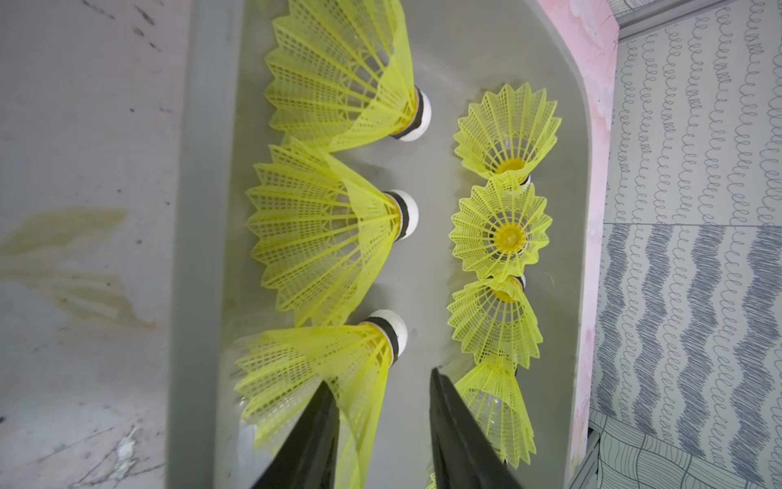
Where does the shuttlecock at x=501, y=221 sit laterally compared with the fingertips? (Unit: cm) right: 9.5 cm
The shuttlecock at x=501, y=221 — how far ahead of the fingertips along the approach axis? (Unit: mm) 142 mm
